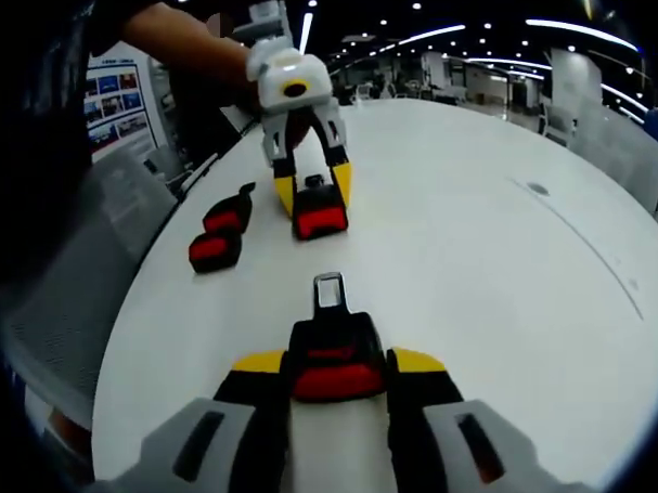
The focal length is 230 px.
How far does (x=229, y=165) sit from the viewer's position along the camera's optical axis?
0.53 meters

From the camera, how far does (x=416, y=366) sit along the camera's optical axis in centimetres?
8.1

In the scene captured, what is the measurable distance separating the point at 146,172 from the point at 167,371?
0.39 metres

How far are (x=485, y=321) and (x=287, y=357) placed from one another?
0.13m

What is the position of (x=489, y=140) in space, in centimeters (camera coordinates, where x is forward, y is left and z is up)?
(43.7, -41.3, 27.8)

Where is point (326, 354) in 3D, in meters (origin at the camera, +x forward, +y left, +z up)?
(0.103, 0.001, -0.053)

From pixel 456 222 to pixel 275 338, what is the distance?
197 mm

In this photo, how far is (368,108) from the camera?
3.199 ft

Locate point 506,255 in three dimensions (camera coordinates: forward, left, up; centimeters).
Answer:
(16.0, -15.9, -0.7)

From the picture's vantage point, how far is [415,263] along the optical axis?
17.4 centimetres

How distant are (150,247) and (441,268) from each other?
1.297 feet

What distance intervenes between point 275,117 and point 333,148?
77 millimetres

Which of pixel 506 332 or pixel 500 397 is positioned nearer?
pixel 500 397

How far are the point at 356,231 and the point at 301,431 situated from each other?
17.5 centimetres

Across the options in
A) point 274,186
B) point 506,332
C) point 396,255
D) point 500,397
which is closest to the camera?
point 500,397

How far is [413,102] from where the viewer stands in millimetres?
1122

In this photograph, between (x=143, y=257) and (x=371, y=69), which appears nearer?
(x=143, y=257)

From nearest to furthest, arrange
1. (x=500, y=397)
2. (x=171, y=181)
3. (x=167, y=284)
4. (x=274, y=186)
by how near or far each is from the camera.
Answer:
1. (x=500, y=397)
2. (x=167, y=284)
3. (x=274, y=186)
4. (x=171, y=181)

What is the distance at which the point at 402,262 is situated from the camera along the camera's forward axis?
17.8 centimetres

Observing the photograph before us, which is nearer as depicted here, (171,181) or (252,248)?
(252,248)

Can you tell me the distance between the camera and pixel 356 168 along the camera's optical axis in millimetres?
346

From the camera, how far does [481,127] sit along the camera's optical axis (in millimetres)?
554

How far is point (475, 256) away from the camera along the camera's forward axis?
167 millimetres
